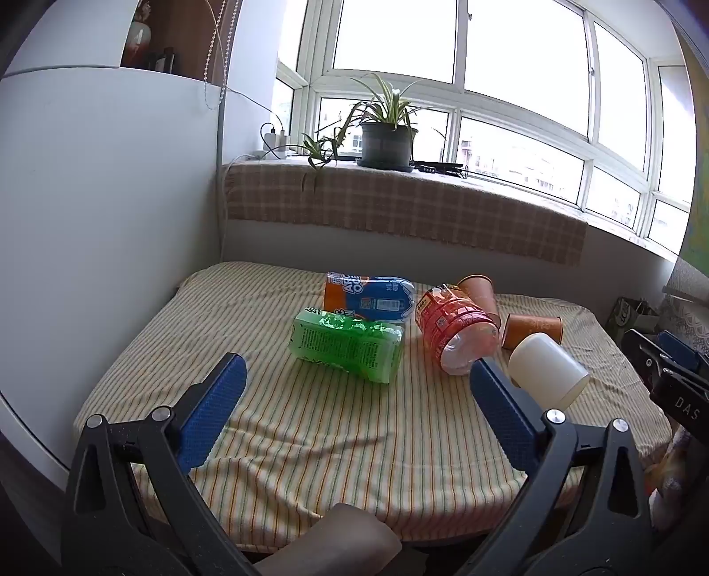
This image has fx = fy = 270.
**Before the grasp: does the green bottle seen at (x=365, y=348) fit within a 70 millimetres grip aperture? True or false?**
True

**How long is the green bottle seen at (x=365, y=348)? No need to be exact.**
117 millimetres

